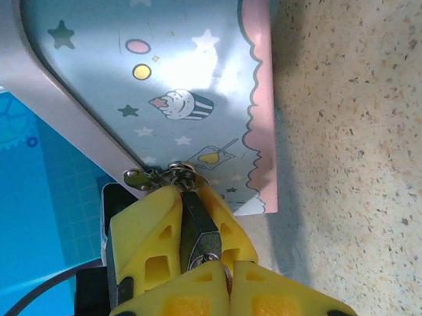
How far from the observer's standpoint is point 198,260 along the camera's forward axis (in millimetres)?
114

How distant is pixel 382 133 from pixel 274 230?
25.6cm

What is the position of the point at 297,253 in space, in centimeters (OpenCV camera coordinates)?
(8.6, 9.5, 29.8)

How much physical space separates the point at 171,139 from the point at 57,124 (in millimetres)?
41

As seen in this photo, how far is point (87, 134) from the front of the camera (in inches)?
4.58

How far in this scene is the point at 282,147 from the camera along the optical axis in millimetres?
257

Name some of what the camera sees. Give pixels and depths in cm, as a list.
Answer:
- tin (171,67): 9.8 cm
- table (382,169): 13.4 cm
- padlock (199,227): 11.2 cm

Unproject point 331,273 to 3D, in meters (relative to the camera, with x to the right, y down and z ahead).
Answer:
(0.091, 0.088, 0.225)

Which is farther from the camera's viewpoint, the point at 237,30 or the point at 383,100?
the point at 383,100

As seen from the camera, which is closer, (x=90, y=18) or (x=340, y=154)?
(x=90, y=18)

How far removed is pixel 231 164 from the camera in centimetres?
13.8

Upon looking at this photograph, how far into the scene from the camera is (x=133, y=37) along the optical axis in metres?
0.09

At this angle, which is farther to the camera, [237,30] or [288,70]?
[288,70]

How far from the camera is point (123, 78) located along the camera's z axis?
0.328ft

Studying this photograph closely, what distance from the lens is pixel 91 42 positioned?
91 millimetres

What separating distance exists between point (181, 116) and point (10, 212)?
0.79 meters

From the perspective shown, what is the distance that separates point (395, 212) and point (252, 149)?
70mm

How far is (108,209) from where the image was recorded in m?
0.20
